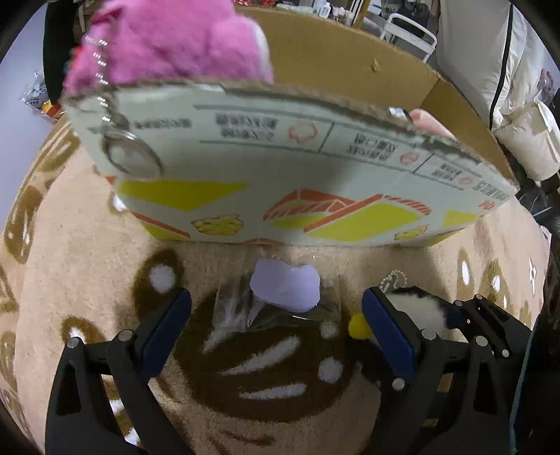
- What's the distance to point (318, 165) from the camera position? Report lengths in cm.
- It's roughly 6.7 cm from the lens.
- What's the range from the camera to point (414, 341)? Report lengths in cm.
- Looks like 6.1 cm.
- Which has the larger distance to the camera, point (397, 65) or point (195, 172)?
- Point (397, 65) is deeper.
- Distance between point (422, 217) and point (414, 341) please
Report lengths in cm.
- 7.5 cm or so.
